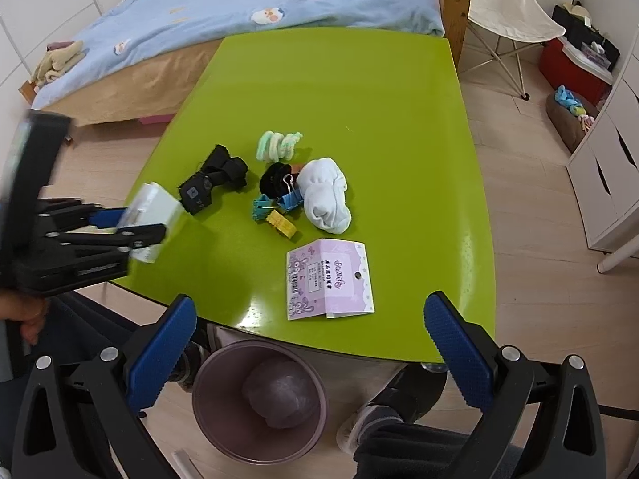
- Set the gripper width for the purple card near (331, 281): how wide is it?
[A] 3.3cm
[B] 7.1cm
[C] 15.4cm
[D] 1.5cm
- B
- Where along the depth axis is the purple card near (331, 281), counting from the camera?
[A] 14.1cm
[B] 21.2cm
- B
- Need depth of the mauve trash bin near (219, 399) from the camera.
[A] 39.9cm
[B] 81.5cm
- A
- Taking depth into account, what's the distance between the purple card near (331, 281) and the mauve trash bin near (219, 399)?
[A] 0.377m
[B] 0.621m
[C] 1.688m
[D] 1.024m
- A
